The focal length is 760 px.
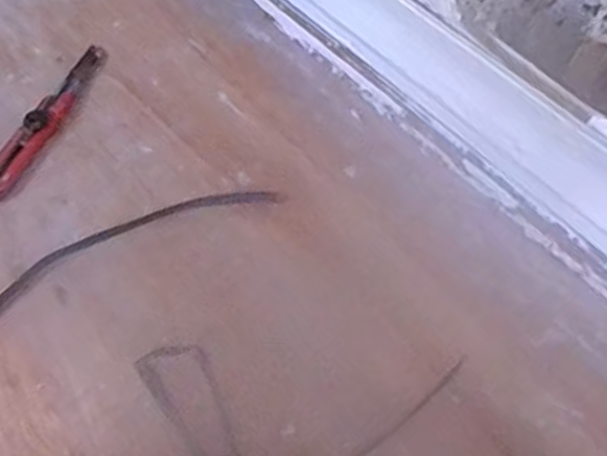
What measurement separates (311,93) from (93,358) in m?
0.312

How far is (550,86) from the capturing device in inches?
30.13

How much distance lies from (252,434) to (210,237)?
165 millimetres

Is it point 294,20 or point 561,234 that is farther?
point 294,20

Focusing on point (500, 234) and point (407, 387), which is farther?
point (500, 234)

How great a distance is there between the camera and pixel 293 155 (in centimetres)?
68.9

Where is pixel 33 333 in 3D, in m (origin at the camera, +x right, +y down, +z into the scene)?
(-0.210, 0.081, 0.590)

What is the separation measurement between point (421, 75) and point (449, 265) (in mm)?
164

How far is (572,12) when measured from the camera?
75.77 inches

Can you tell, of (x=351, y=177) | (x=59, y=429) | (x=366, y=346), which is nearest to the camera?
(x=59, y=429)

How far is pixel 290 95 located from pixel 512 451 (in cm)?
35.4

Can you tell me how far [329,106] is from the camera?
0.714 metres

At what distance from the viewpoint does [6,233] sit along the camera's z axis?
622mm

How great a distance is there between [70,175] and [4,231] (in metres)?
0.073

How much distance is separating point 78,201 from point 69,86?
12.6cm

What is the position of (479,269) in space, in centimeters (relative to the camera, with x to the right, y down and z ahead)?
(14.4, 3.3, 65.3)

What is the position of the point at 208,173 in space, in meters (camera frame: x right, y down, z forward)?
(-0.085, -0.049, 0.673)

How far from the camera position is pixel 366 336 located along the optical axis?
617 mm

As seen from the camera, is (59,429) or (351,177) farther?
(351,177)

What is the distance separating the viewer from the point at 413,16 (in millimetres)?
673

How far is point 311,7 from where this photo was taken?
0.705 meters

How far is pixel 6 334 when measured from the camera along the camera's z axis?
1.920 feet

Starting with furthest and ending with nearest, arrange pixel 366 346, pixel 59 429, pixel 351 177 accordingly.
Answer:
pixel 351 177, pixel 366 346, pixel 59 429
